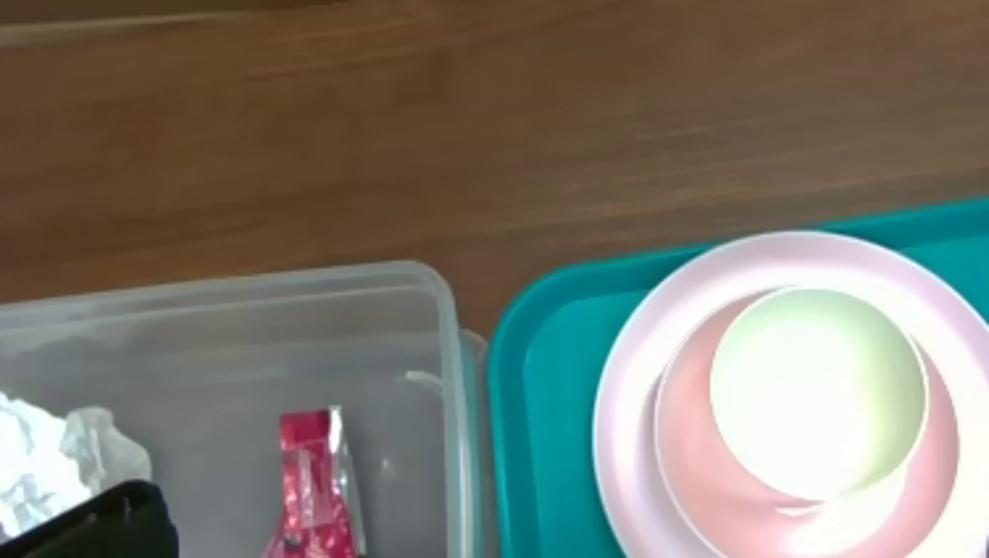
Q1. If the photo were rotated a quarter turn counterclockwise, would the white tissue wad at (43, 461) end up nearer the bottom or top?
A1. bottom

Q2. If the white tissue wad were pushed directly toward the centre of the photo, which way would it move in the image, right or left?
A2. right

